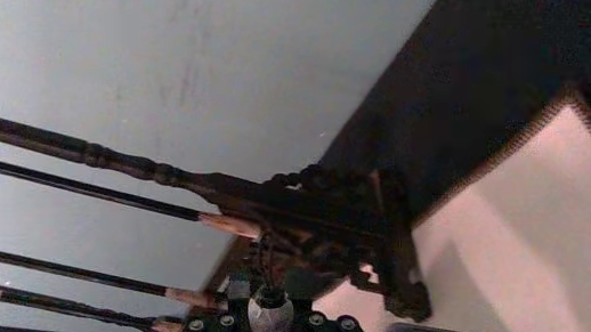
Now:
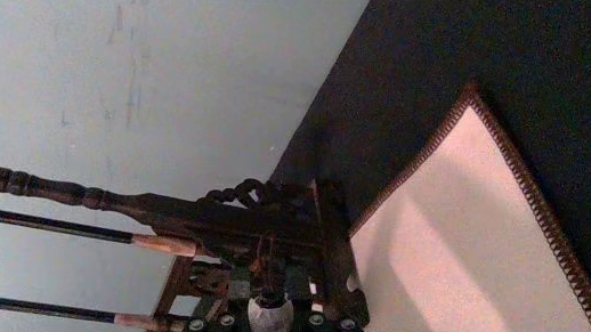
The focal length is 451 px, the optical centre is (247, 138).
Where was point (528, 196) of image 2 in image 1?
out of view
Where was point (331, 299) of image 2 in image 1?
[393, 290]
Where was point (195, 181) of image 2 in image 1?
[241, 161]
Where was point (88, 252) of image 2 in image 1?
[128, 225]
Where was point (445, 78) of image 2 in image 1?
[534, 73]
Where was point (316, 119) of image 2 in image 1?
[374, 108]
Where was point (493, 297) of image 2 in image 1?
[586, 302]
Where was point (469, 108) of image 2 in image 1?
[567, 108]
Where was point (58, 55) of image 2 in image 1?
[121, 29]
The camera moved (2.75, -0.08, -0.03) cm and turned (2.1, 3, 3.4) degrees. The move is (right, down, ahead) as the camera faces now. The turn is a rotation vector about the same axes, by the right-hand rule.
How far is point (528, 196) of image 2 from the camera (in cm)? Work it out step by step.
In image 1: out of view, so can't triangulate
Depth ≈ 16.6 cm
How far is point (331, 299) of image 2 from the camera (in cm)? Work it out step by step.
In image 1: (393, 290)
Lens distortion: small
With the camera's turn undone = (393, 290) rotated by (-2.1, -3, -3.4) degrees = (378, 298)
Shift in x = 378 - 331 = 47 px
Pixels from centre = 378 - 247 = 131 px
Depth = (focal length * move right - pixels from centre * move ahead) / shift = (451 * 2.75 - 131 * (-0.03)) / 47 = (1240.25 - (-3.93)) / 47 = 1244.18 / 47 = 26.5 cm
